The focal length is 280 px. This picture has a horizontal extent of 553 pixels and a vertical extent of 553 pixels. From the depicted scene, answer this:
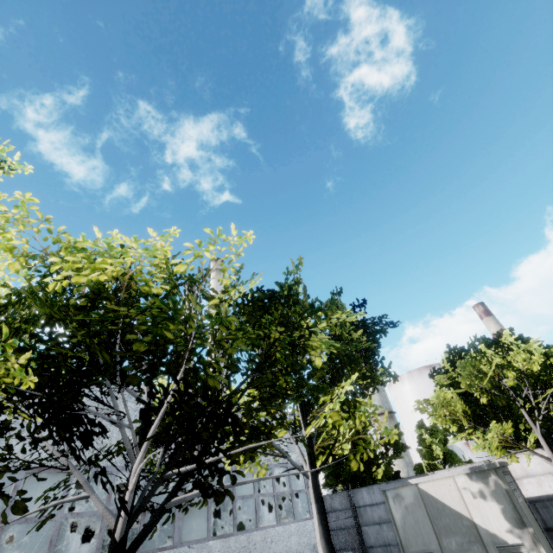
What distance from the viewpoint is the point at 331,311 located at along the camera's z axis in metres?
4.78

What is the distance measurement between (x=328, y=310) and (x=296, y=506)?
58.1 feet

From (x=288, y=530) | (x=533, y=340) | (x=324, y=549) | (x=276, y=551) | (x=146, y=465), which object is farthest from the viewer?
(x=288, y=530)

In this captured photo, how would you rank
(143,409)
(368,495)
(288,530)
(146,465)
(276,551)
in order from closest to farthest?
(143,409) → (146,465) → (276,551) → (288,530) → (368,495)

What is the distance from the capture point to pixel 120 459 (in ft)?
32.9

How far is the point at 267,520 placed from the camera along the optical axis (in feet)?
57.5

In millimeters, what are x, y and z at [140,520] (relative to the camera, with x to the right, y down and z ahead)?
(-4714, 8456, 9578)

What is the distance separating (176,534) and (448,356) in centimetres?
1372

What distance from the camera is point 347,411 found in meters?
10.3

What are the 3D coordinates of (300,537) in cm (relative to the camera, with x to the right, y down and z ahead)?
(116, 1277, 1355)

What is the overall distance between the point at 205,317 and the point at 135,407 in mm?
9863

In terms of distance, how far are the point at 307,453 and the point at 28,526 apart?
3236 cm

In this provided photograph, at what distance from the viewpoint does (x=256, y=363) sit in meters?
4.50

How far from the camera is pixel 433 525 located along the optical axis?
39.7 feet

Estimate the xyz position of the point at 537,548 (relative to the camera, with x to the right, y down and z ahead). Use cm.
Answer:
(939, 979, 996)

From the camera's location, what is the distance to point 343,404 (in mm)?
9359

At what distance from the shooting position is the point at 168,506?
480cm

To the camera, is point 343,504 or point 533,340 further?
point 343,504

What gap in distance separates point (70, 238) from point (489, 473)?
1670cm

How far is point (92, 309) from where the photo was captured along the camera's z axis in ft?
14.1

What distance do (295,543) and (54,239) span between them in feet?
54.0

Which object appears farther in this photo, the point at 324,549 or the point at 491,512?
the point at 491,512

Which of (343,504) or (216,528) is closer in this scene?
(216,528)
